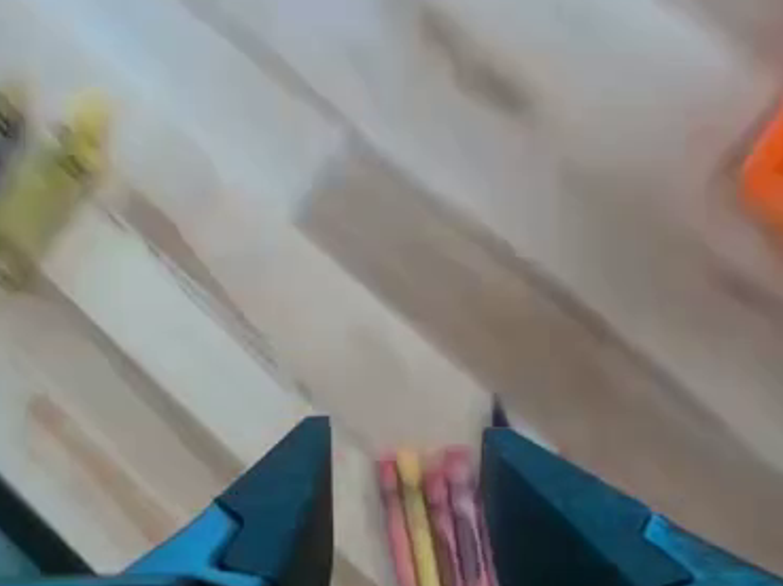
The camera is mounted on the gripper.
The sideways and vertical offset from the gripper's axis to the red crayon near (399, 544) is 0.5 cm to the right and 10.7 cm down.
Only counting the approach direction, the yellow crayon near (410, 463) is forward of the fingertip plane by 12.6 cm.
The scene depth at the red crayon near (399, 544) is 25.6 cm.
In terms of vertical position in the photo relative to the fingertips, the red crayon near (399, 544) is further down.
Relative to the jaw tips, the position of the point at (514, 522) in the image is lower.
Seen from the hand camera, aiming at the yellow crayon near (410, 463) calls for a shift down.
